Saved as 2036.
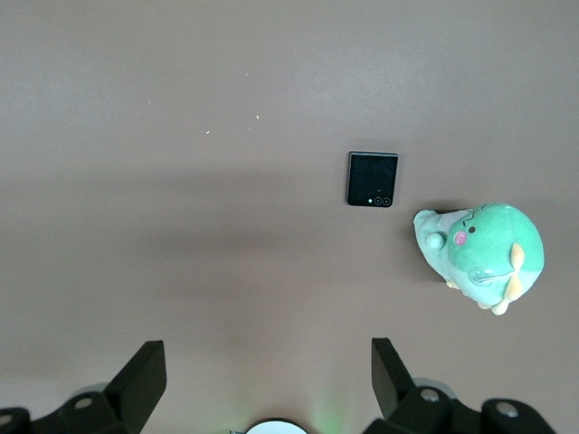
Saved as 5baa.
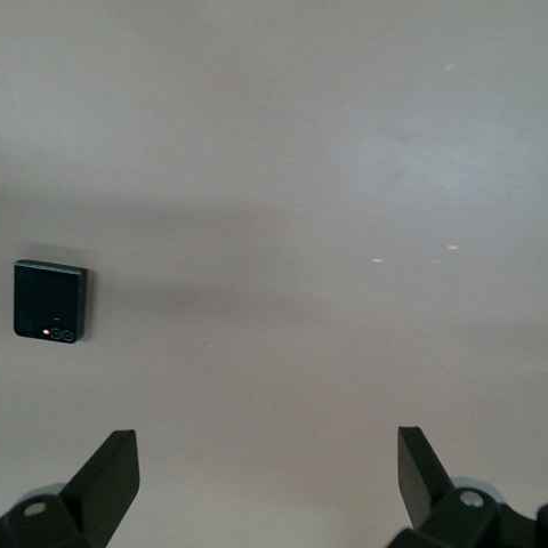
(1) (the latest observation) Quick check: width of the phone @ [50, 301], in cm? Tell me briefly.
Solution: About 7.4 centimeters.
